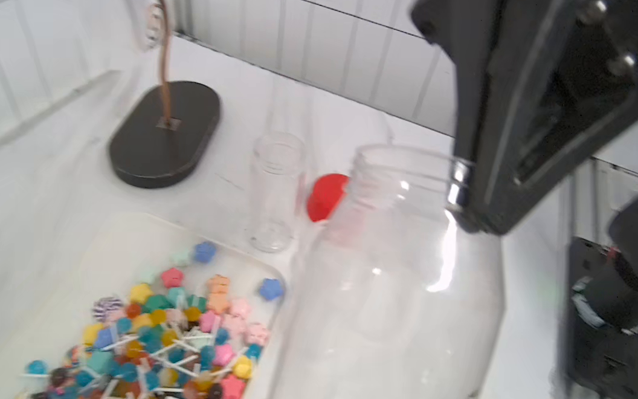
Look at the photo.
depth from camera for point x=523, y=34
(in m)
0.133m.
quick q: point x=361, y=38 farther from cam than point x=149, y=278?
Yes.
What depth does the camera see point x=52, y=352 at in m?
0.327m.
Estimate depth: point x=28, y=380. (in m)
0.306m.
